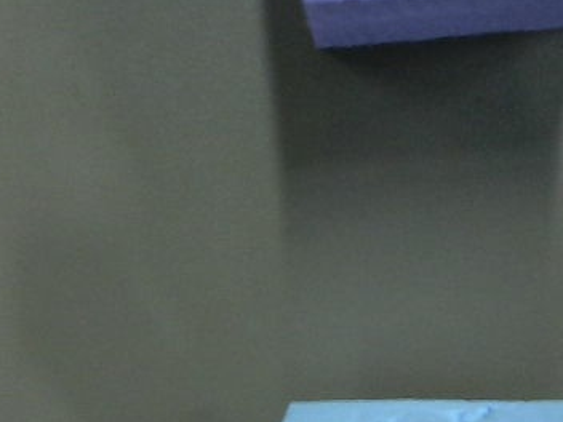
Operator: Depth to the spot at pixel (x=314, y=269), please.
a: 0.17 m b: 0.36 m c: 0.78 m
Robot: a: 0.17 m
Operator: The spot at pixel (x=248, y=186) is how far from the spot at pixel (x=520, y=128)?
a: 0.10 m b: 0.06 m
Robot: b: 0.06 m
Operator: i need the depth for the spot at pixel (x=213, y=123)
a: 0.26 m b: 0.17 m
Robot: b: 0.17 m
